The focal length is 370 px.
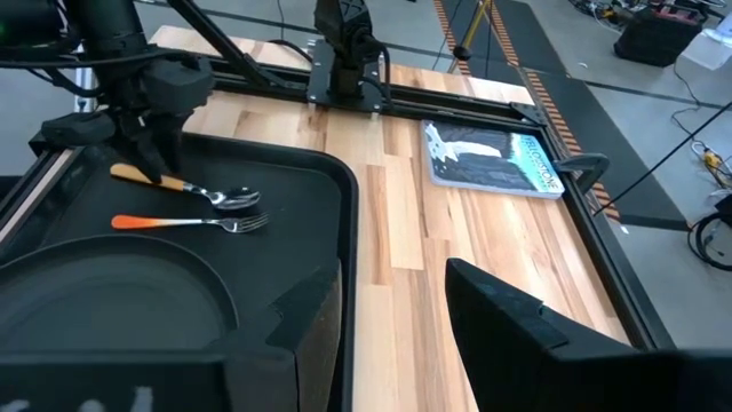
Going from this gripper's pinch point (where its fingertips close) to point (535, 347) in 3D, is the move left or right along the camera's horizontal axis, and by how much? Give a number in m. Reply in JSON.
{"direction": "right", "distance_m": 0.018}

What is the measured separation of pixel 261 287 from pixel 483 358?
0.35m

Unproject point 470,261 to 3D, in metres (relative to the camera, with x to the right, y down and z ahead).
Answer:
(0.138, 0.069, 0.476)

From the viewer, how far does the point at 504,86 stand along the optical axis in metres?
0.77

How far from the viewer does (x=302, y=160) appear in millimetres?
522

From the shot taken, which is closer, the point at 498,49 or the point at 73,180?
the point at 73,180

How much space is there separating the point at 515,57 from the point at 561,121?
749mm

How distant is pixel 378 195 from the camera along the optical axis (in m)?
0.52

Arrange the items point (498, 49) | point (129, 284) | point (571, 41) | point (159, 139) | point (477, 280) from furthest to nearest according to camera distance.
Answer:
point (571, 41) → point (498, 49) → point (159, 139) → point (129, 284) → point (477, 280)

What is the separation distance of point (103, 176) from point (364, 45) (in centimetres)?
39.6

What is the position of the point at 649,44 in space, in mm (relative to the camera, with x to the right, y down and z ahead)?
(2386, -1370, 3058)

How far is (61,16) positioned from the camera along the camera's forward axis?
1.078 feet

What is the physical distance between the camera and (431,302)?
42.9cm

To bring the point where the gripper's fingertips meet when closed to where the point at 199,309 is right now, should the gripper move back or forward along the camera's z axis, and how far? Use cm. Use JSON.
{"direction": "forward", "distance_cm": 26.2}

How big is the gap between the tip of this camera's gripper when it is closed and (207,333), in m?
0.32

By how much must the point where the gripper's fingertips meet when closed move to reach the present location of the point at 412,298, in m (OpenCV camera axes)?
(0.046, 0.085, 0.319)

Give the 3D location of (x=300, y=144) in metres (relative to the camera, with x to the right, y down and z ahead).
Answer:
(-0.095, -0.096, 0.559)

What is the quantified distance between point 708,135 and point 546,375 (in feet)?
11.22

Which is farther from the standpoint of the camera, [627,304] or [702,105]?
[702,105]

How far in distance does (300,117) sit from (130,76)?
270 millimetres

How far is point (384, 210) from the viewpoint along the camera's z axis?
505mm

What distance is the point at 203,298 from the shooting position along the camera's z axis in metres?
0.38

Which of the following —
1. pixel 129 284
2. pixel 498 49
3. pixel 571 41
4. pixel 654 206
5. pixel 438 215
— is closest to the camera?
pixel 129 284

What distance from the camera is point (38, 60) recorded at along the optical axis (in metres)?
0.32

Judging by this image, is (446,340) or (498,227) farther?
(498,227)

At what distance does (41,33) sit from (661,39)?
4035mm

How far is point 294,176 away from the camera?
0.52 m
